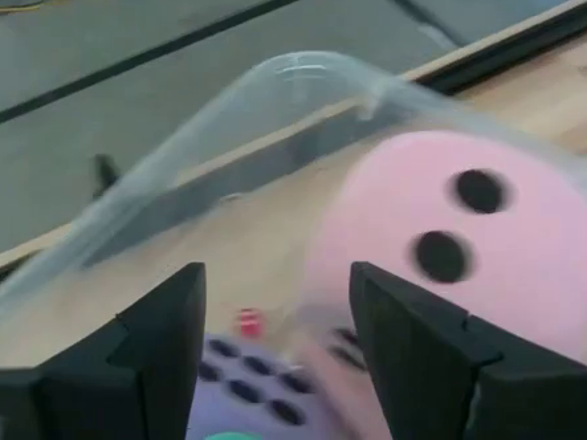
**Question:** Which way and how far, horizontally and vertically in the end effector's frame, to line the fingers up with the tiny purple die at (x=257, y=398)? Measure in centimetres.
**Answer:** It's 0.4 cm left and 8.4 cm down.

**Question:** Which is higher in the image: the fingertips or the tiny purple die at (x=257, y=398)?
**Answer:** In the image, the fingertips appear higher than the tiny purple die at (x=257, y=398).

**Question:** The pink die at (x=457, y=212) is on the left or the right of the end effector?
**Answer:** right

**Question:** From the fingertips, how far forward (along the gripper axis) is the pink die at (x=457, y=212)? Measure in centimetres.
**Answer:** Estimated 2.4 cm.

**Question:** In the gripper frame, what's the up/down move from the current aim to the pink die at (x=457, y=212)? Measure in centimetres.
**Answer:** 0.9 cm up in the wrist view.

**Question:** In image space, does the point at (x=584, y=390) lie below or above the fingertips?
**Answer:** The point at (x=584, y=390) appears below the fingertips in the image.

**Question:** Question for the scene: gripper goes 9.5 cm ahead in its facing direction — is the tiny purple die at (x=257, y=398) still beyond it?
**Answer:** No.

